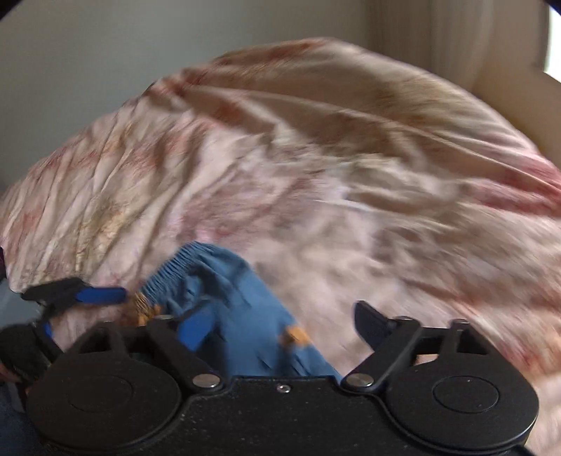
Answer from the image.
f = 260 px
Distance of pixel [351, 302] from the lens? That's 21.0 centimetres.
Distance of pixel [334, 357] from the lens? Estimated at 18.6 centimetres.
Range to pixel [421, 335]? Its depth is about 8.1 centimetres.
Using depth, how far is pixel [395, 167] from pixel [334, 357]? Around 21.6 centimetres, point to point.
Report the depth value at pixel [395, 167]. 27.5 centimetres, roughly.
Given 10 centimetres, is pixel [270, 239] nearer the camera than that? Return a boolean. False
